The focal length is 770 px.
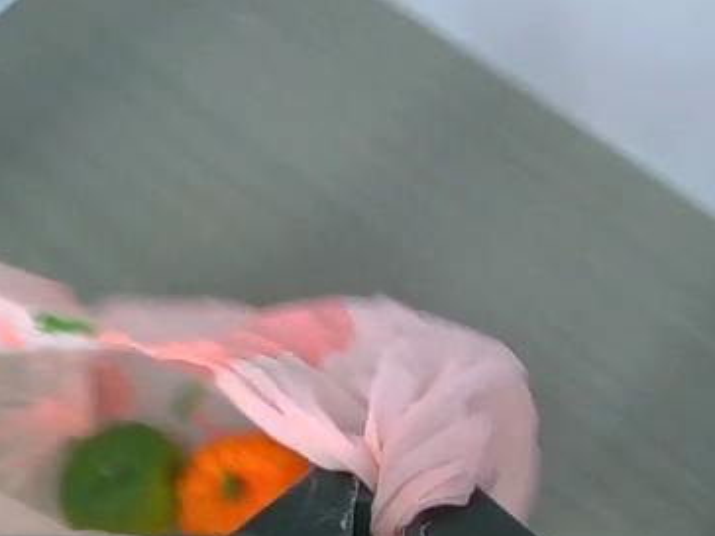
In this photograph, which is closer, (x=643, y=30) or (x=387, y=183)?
(x=643, y=30)

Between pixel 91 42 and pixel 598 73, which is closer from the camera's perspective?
pixel 598 73

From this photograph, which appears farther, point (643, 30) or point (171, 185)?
point (171, 185)

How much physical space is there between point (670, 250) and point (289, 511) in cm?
46.9

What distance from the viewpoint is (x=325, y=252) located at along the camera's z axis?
54.2cm

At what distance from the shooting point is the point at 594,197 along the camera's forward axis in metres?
0.531

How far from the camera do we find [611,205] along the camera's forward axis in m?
0.526

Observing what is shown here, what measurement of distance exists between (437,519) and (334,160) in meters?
0.496

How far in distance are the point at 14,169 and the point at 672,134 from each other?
0.475 metres

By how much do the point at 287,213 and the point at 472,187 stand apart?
0.132 metres

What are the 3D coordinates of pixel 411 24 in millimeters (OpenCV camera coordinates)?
(43, -187, 613)

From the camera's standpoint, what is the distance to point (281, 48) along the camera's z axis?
0.622 m

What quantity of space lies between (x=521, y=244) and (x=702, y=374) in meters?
0.145

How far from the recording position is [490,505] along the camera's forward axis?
9.3cm

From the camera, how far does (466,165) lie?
0.555 m

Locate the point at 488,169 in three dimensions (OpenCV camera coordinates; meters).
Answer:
(0.093, -0.069, 0.552)

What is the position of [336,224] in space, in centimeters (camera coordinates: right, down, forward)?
(-1.4, -3.0, 55.0)

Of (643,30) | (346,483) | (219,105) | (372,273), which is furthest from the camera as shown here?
(219,105)

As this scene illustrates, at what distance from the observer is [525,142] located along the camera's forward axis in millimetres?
556

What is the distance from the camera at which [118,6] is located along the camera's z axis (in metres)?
0.661

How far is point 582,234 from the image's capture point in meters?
0.520

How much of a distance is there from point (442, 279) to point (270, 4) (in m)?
0.279

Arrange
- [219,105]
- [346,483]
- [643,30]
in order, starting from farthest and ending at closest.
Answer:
[219,105]
[643,30]
[346,483]
